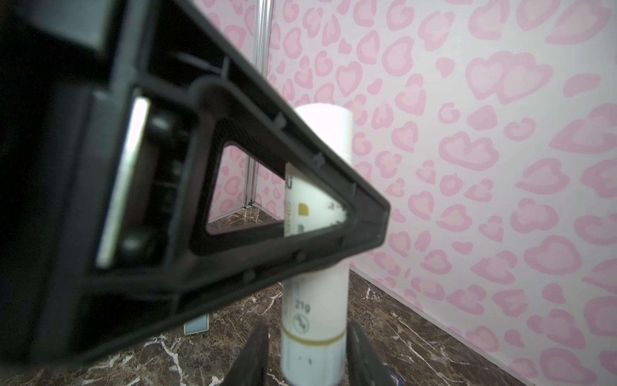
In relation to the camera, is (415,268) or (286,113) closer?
(286,113)

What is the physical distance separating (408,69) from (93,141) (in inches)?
22.16

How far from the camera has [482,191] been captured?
0.440 metres

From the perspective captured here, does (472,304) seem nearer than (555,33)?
No

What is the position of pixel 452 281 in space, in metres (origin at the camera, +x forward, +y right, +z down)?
(0.505, 0.340, 0.191)

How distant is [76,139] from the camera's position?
3.4cm

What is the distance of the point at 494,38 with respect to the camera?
1.270 feet

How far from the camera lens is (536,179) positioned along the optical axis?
0.391 meters

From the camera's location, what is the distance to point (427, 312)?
55.2cm

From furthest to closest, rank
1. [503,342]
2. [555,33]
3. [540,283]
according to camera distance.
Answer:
[503,342]
[540,283]
[555,33]

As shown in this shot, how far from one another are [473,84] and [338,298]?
516 mm

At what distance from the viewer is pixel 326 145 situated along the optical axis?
0.061 metres

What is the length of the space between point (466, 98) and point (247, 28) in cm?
58.9

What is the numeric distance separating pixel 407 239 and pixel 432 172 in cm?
16.5

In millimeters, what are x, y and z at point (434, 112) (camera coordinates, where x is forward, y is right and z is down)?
(460, 273, -162)

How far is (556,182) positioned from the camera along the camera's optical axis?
1.239 ft

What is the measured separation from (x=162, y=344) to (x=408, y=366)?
1.490 feet

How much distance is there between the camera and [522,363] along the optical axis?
0.458 meters

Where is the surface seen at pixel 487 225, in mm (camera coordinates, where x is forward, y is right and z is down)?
(446, 373, 61)

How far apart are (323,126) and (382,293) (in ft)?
1.934

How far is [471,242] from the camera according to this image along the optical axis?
1.539 feet

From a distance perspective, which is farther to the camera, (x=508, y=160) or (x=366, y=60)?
(x=366, y=60)

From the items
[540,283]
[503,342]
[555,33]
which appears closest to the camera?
[555,33]
